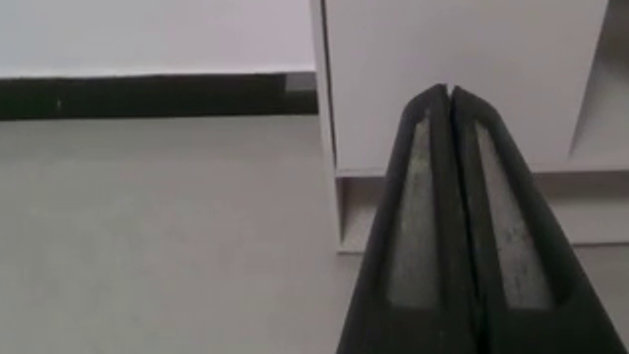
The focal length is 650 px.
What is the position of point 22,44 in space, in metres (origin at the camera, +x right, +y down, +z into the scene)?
(-0.413, -0.191, 0.978)

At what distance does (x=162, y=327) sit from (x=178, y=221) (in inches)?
6.13

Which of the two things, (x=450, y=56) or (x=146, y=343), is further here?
(x=146, y=343)

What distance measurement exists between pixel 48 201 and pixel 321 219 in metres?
0.378

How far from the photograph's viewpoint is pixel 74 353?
0.792m

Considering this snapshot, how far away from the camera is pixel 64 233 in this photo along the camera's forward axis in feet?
2.985

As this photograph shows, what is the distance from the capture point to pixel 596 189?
2.793 ft

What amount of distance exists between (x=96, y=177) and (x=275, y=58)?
306 millimetres

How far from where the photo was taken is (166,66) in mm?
991

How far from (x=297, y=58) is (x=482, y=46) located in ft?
1.365

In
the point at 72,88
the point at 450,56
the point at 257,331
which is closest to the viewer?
the point at 450,56

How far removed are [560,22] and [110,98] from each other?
69.5 cm

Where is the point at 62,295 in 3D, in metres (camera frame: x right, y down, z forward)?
(-0.303, 0.142, 0.846)

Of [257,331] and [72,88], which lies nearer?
[257,331]

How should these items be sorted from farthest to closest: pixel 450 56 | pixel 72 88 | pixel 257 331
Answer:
pixel 72 88 > pixel 257 331 > pixel 450 56

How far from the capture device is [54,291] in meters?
0.851

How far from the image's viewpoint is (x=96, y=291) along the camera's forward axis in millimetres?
845

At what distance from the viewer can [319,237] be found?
868mm

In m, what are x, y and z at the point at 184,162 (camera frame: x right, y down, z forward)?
(-0.186, -0.023, 0.977)

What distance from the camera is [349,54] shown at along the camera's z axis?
60.3cm

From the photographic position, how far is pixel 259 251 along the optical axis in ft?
2.833

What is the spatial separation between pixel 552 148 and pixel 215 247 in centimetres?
44.3

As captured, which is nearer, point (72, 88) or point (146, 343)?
point (146, 343)
